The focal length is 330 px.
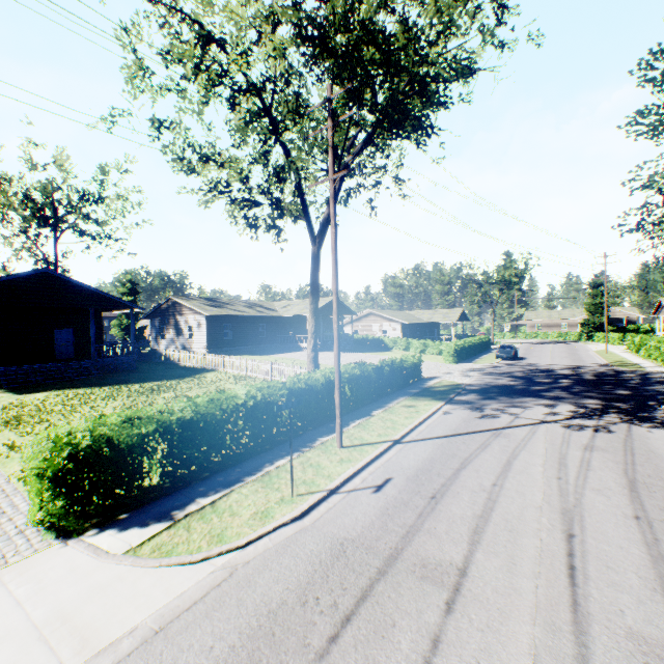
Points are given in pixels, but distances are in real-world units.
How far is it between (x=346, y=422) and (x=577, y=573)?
918cm

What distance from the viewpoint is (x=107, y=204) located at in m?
39.7

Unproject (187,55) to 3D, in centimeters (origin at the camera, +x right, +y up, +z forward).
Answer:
(-547, 1046, 1255)

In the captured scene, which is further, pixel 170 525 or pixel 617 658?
pixel 170 525

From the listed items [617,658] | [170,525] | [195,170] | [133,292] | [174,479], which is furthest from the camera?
[133,292]

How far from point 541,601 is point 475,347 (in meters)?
40.2

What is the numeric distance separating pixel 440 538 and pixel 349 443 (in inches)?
207

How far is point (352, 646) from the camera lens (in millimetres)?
4273

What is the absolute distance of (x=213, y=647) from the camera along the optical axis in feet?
14.1

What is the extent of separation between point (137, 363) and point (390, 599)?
29.7 m

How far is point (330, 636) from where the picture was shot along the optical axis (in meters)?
4.43

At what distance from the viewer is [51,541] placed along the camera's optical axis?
6.63m

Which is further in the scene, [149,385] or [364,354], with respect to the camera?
[364,354]

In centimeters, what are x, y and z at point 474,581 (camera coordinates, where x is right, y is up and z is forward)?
(228, -400, 532)

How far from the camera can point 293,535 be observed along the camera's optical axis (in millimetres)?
6590

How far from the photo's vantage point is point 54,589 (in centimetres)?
530

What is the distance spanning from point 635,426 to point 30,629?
58.2ft

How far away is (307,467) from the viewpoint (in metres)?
9.59

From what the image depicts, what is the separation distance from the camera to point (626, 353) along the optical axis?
127 feet

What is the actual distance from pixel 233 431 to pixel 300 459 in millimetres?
2285

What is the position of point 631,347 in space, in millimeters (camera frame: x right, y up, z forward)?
(35443, -1781, 39312)

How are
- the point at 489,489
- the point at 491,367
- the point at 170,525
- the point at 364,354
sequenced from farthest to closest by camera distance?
the point at 364,354 → the point at 491,367 → the point at 489,489 → the point at 170,525
